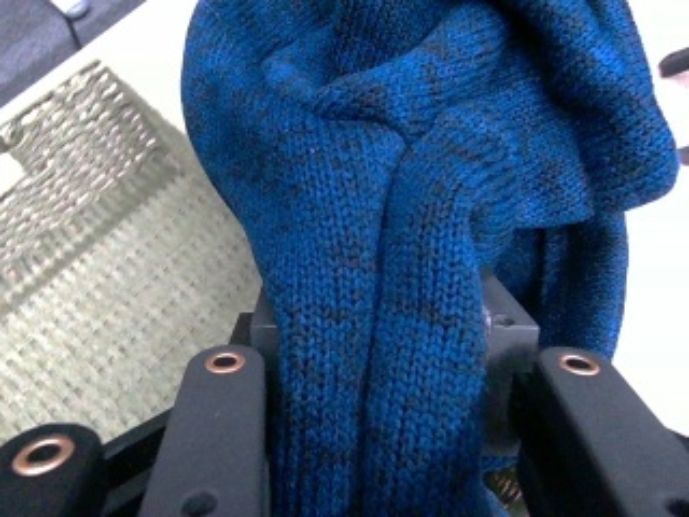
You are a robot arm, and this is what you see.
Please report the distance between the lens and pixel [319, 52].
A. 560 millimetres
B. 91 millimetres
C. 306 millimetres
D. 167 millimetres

B

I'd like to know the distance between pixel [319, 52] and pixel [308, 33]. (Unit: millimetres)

5 millimetres.

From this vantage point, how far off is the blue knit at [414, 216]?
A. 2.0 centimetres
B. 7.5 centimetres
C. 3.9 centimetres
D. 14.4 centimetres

B

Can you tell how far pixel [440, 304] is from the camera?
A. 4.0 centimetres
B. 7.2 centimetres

B

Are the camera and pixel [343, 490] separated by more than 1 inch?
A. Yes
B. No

A

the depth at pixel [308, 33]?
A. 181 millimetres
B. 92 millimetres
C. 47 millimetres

B

